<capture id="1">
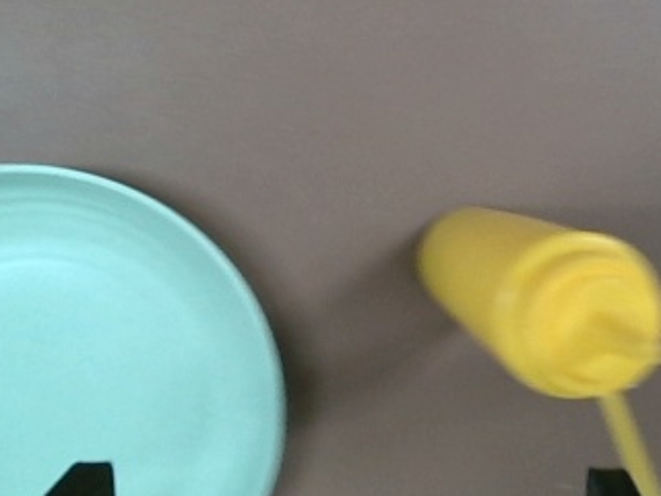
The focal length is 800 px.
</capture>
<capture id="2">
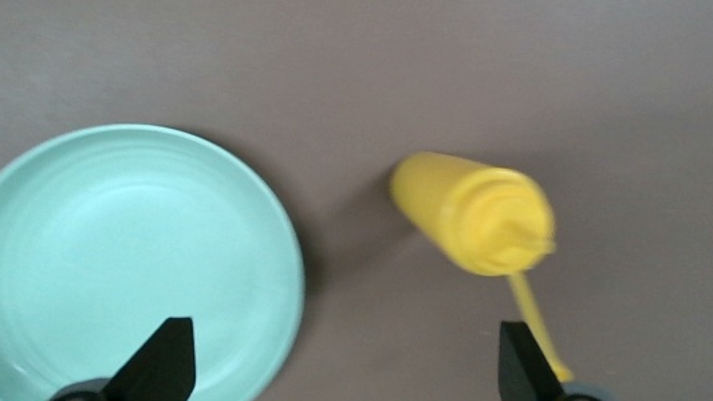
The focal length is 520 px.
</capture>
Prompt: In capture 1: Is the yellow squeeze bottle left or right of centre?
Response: right

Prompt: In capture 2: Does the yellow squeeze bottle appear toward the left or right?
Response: right

